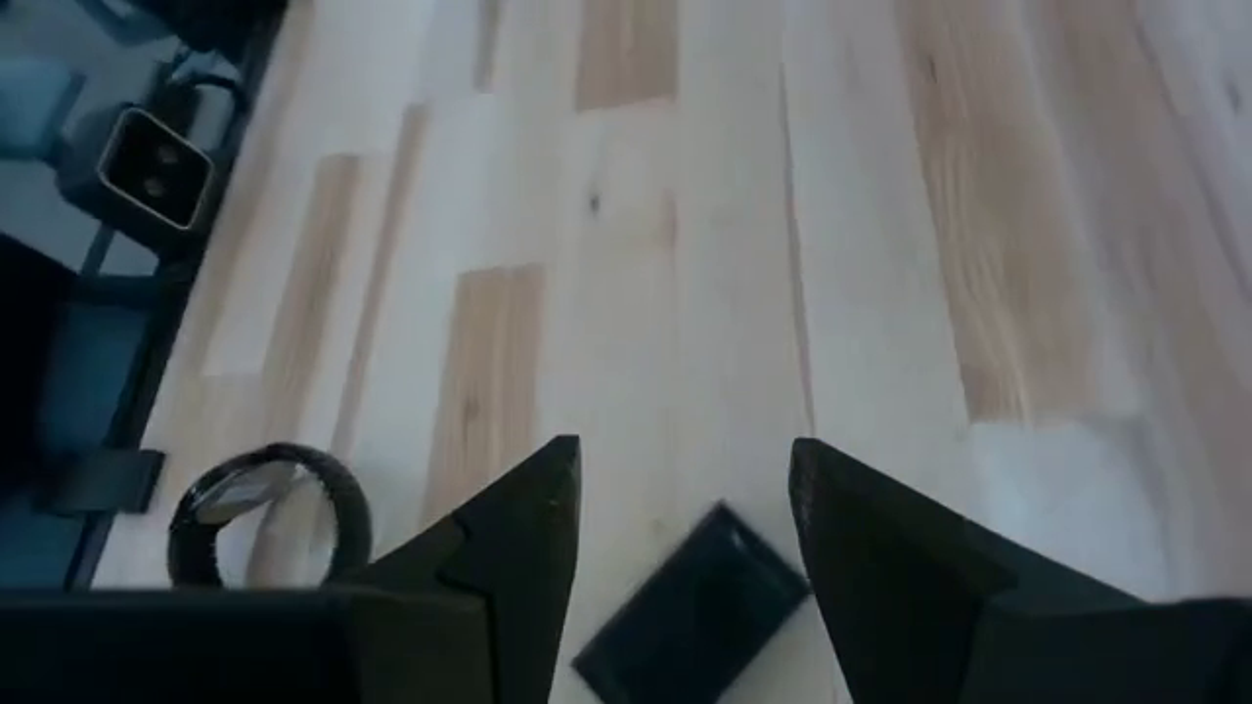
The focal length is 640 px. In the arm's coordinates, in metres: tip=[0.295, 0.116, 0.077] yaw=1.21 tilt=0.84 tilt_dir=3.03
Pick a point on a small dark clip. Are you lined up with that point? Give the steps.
Small dark clip: at (114, 482)
Where the gripper would land if lowered straight down: (738, 537)
Gap right in the picture ≈ -0.247 m
Gap up in the picture ≈ 0.034 m
Picture right, in the arm's axes = (cos(yaw), sin(yaw)) = (cos(1.21), sin(1.21)) = (0.353, 0.936)
Picture up, in the arm's axes = (-sin(yaw), cos(yaw)) = (-0.936, 0.353)
Move = gap right × picture right + gap up × picture up = -0.247 × (0.353, 0.936) + 0.034 × (-0.936, 0.353) = (-0.119, -0.219) m
Goal = tip + move = (0.295, 0.116) + (-0.119, -0.219) = (0.176, -0.103) m
Length of the move = √((-0.119)² + (-0.219)²) = 0.249 m
Lined up (within 0.02 m)? 0.249 ≥ 0.02, so no
